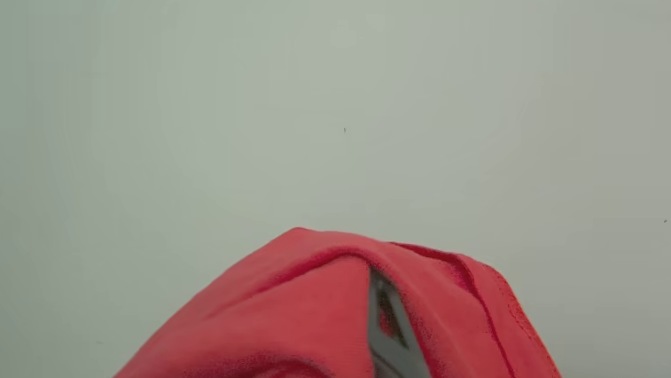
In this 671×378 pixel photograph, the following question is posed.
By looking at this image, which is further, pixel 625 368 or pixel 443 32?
pixel 625 368

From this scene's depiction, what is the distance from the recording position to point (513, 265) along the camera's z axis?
2.255 ft

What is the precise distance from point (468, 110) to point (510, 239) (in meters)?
0.22

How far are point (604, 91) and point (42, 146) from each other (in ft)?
2.71

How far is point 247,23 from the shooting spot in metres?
0.63

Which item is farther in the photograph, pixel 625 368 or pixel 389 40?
pixel 625 368

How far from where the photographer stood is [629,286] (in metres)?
0.70

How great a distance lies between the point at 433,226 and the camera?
67.6 centimetres

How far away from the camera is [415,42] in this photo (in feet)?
2.08

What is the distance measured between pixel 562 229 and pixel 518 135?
0.18 m

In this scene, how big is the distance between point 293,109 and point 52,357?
1.854 feet

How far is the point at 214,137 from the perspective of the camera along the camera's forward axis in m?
0.65

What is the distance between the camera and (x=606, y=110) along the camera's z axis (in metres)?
0.65

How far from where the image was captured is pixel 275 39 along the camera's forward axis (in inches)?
24.80

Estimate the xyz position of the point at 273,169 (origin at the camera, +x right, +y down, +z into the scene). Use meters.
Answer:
(-0.092, -0.026, 0.657)

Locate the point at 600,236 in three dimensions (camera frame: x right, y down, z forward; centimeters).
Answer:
(44.1, 7.6, 68.3)

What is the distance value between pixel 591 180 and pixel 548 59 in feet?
0.66

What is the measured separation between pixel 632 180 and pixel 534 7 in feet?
1.02

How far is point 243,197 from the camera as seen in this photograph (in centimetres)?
66.2

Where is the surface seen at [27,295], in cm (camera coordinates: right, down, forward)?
(-48.4, 16.6, 67.7)
